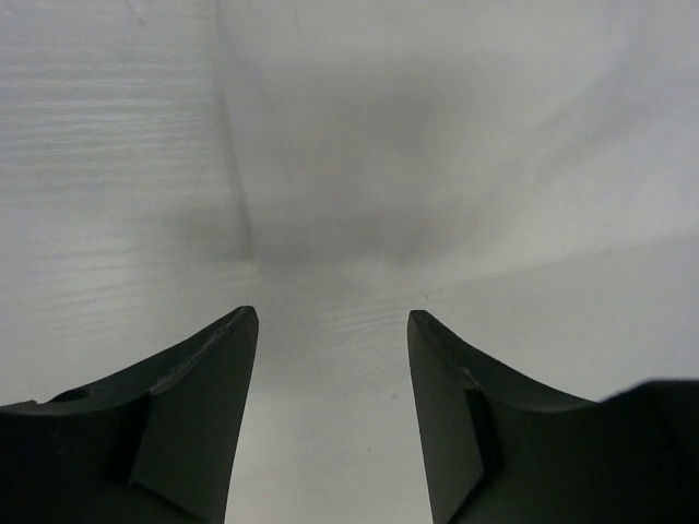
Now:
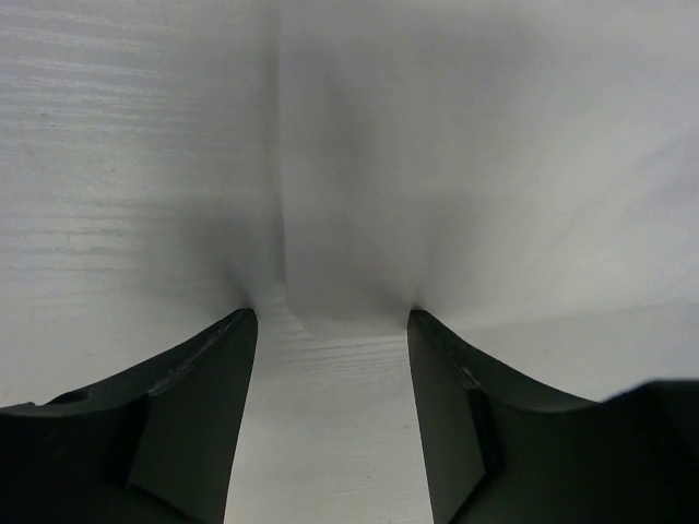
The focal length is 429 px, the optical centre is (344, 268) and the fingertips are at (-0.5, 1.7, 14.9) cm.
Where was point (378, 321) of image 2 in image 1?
[348, 292]
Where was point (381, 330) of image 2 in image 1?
[353, 300]
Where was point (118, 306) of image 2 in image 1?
[122, 299]
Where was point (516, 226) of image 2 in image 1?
[446, 194]
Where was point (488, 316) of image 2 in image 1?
[443, 276]
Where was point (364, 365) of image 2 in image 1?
[345, 336]
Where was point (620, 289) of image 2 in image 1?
[557, 241]
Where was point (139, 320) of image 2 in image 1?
[141, 310]
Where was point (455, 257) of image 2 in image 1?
[400, 225]
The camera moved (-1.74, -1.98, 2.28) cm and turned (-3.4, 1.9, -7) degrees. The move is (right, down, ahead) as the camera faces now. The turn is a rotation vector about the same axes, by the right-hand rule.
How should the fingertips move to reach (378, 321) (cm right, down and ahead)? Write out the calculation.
In image 1: (348, 292)
Lens distortion: small
With the camera's turn undone = (348, 292) rotated by (3.4, -1.9, 7) degrees = (332, 266)
Shift in y = 266 - 321 = -55 px
Pixels from centre = 266 - 268 = -2 px
Depth = (focal length · move down - pixels from centre · move ahead) / shift = (429 · (-1.98) - (-2) · 2.28) / (-55) = (-849.42 - (-4.56)) / (-55) = -844.86 / (-55) = 15.4 cm
Right of the camera = (x - centre x) · depth / focal length = (378 - 344) · 15.4 / 429 = 1.2 cm
Down from the camera = (y - centre y) · depth / focal length = (321 - 268) · 15.4 / 429 = 1.9 cm
From the fingertips = (right, down, depth) - fingertips = (1.2, 1.9, 15.4) - (-0.5, 1.7, 14.9) = (1.7, 0.2, 0.5) cm
Would closing now pinch that exact spot? yes
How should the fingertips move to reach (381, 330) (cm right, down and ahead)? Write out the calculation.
In image 1: (353, 300)
Lens distortion: small
With the camera's turn undone = (353, 300) rotated by (3.4, -1.9, 7) degrees = (336, 275)
Shift in y = 275 - 330 = -55 px
Pixels from centre = 275 - 268 = 7 px
Depth = (focal length · move down - pixels from centre · move ahead) / shift = (429 · (-1.98) - 7 · 2.28) / (-55) = (-849.42 - 15.96) / (-55) = -865.38 / (-55) = 15.7 cm
Right of the camera = (x - centre x) · depth / focal length = (381 - 344) · 15.7 / 429 = 1.4 cm
Down from the camera = (y - centre y) · depth / focal length = (330 - 268) · 15.7 / 429 = 2.3 cm
From the fingertips = (right, down, depth) - fingertips = (1.4, 2.3, 15.7) - (-0.5, 1.7, 14.9) = (1.9, 0.6, 0.8) cm
Would closing now pinch that exact spot? yes
